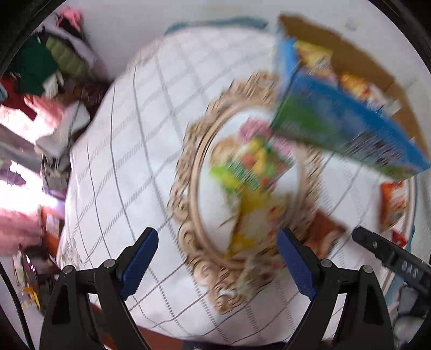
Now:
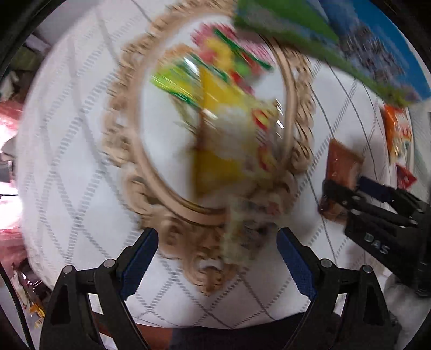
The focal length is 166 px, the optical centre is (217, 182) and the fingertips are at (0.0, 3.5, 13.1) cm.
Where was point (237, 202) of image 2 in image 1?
[252, 257]
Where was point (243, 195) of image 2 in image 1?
[257, 254]
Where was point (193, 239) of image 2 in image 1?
[220, 275]
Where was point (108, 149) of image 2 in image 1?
[172, 207]
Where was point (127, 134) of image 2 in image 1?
[187, 199]
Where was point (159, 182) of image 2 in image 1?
[205, 237]
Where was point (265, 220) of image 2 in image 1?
[267, 270]
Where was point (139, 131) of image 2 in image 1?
[195, 200]
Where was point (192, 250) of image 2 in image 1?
[217, 282]
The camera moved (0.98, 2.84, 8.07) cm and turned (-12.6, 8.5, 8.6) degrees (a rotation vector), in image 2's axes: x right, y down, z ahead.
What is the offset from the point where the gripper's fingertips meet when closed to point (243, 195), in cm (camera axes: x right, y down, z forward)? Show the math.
Match in image 1: (257, 254)
Lens distortion: too large to triangulate
Estimated depth ≈ 14.0 cm
Right of the camera = (x - centre x) * depth / focal length = (243 - 217) * 14.0 / 166 = 2.2 cm
Down from the camera = (y - centre y) * depth / focal length = (195 - 182) * 14.0 / 166 = 1.1 cm
Offset = (right, down, depth) - fingertips = (2.2, 1.1, 14.0) - (0.0, 3.5, 13.1) = (2.2, -2.4, 0.9) cm
Between the fingers? no
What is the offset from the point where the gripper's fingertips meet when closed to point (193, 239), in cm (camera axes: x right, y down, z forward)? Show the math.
Match in image 1: (220, 275)
Lens distortion: too large to triangulate
Estimated depth ≈ 14.3 cm
Right of the camera ≈ -2.1 cm
Down from the camera ≈ 5.1 cm
Offset = (right, down, depth) - fingertips = (-2.1, 5.1, 14.3) - (0.0, 3.5, 13.1) = (-2.1, 1.6, 1.2) cm
Between the fingers? no
